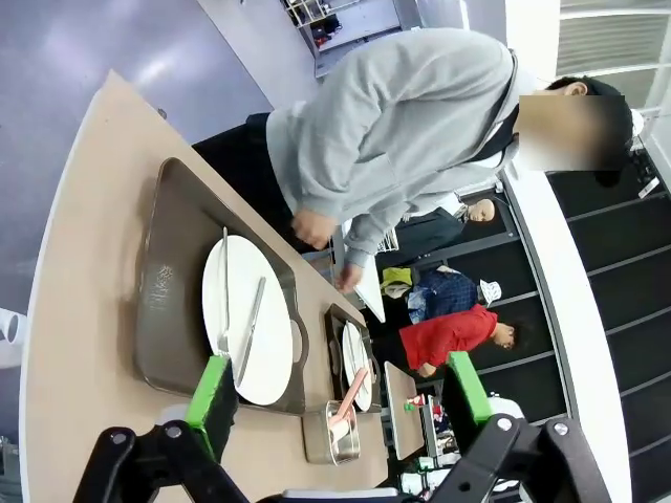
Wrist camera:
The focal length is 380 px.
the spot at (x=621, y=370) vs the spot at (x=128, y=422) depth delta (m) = 2.564
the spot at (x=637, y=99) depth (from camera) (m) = 2.874
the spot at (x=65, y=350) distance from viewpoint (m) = 0.256
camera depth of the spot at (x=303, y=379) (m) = 0.672
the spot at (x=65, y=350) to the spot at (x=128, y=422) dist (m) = 0.093
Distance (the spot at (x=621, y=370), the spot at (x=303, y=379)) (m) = 3.707
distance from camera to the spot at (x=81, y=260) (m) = 0.298
